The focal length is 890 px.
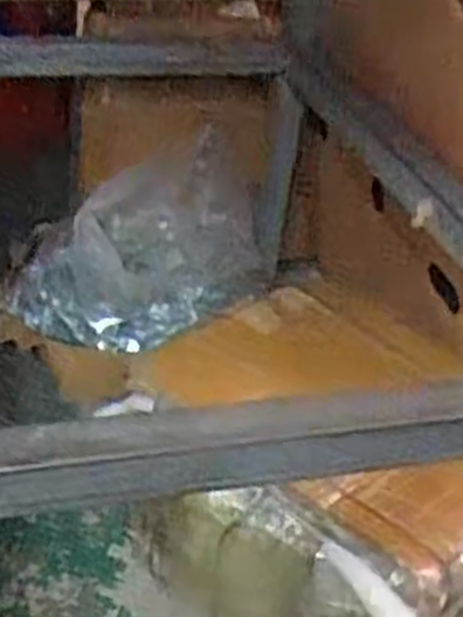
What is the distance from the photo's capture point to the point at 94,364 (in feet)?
2.81

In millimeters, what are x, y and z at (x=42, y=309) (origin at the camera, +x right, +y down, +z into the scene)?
(-184, 1, 862)

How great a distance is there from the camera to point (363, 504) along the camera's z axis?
1.816ft

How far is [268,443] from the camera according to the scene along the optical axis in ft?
1.35

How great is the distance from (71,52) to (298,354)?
0.39m

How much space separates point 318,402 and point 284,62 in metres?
0.51

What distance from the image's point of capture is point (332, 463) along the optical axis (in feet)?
1.38

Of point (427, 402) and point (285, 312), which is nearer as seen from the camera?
point (427, 402)

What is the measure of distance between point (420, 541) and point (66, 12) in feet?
2.07

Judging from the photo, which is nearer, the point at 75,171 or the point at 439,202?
the point at 439,202

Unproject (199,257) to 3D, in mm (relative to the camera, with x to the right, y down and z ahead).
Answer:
(-33, -51, 898)

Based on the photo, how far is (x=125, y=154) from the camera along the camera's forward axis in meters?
0.98

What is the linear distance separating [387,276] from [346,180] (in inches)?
5.90

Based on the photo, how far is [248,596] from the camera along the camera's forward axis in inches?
23.19

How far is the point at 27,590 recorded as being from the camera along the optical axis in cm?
67.8

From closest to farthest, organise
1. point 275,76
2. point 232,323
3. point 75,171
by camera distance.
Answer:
point 232,323 → point 275,76 → point 75,171

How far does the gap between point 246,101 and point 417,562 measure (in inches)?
20.43

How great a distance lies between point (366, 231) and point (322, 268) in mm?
87

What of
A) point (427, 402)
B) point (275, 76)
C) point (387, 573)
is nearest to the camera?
point (427, 402)

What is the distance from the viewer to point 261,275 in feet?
2.96

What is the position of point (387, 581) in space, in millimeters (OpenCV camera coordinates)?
(92, 161, 524)

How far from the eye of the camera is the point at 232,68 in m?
0.89

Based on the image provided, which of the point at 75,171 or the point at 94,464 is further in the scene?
the point at 75,171
